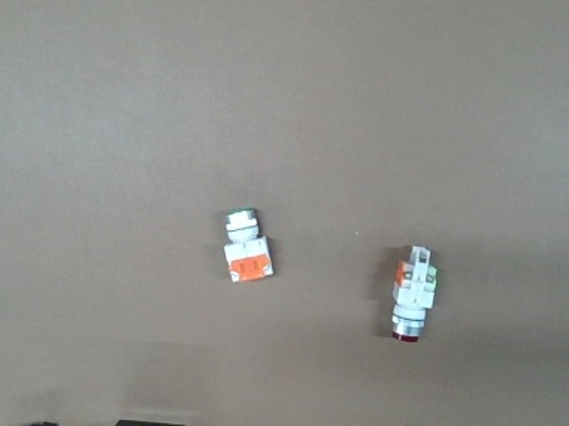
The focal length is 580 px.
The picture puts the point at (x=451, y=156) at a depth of 531 millimetres.
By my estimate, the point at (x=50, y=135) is 534 millimetres from the camera.
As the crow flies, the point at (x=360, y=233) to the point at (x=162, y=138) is 203 millimetres.
